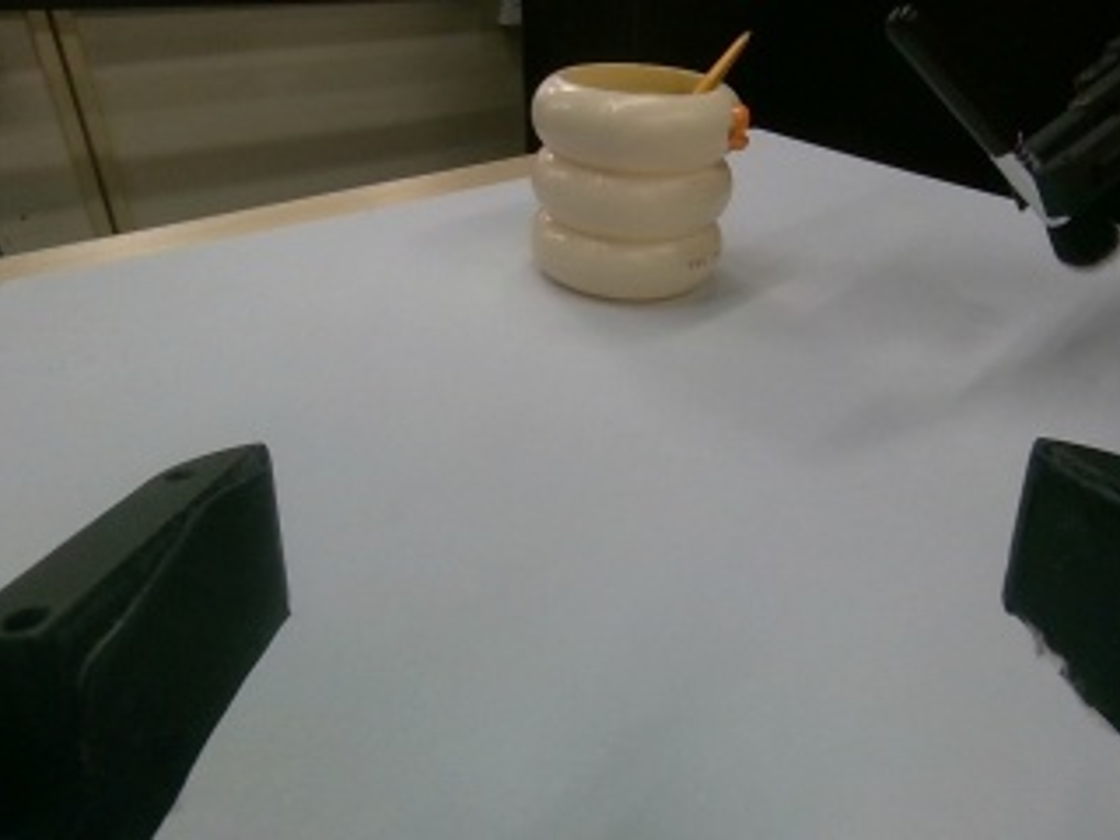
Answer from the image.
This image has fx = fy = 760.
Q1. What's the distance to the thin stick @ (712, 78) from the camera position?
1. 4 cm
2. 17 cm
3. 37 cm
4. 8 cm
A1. 3

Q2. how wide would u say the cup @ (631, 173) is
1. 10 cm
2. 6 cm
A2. 1

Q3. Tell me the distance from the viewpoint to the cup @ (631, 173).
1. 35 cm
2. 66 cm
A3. 1

